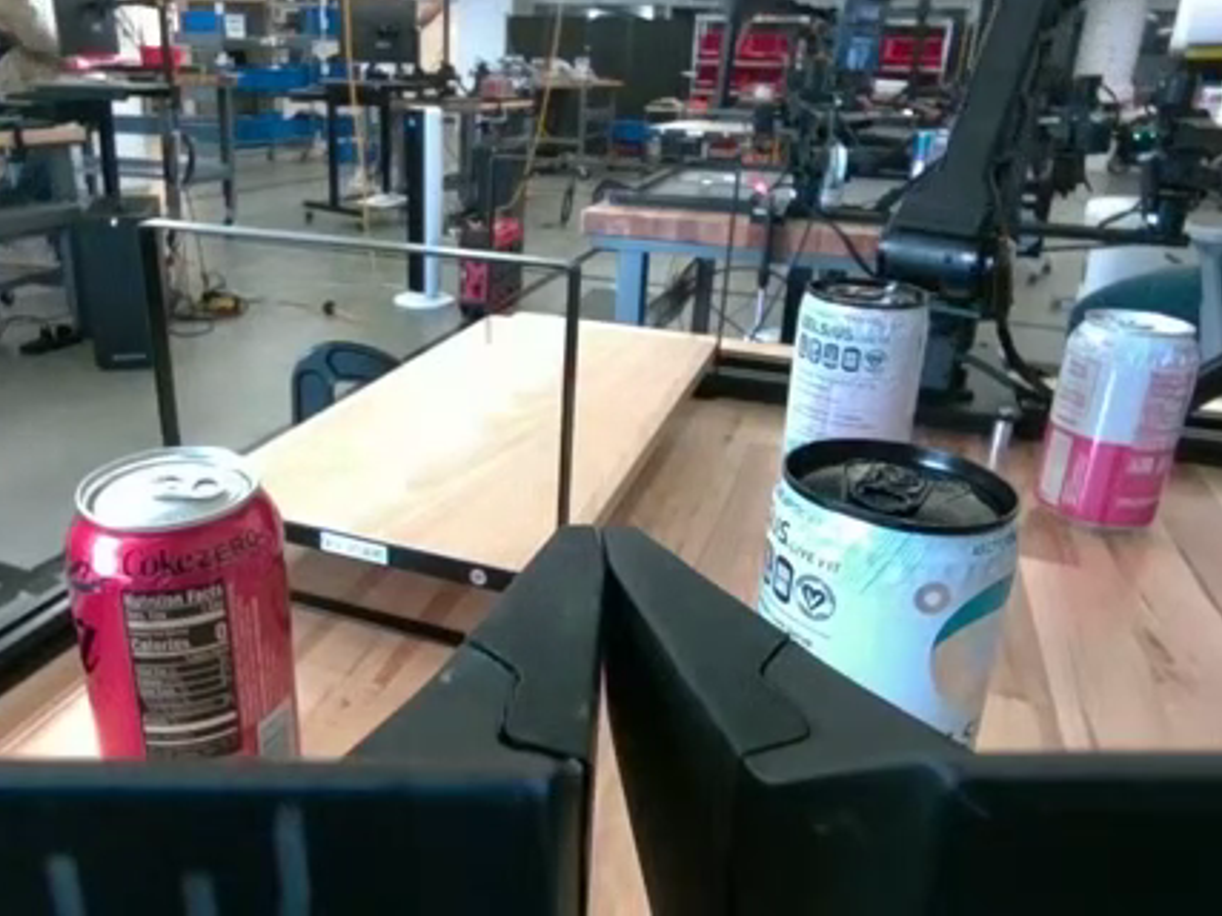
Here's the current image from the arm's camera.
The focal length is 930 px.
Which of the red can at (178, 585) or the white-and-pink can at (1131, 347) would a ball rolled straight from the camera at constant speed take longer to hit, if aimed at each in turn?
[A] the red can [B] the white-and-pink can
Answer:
B
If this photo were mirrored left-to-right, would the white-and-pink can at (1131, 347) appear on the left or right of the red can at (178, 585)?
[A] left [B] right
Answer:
A
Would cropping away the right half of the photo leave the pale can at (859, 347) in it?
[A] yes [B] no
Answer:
B
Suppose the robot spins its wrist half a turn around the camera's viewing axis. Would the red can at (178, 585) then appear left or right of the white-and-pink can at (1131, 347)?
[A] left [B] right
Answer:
B
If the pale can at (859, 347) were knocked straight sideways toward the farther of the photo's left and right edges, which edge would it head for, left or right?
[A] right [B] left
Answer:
B
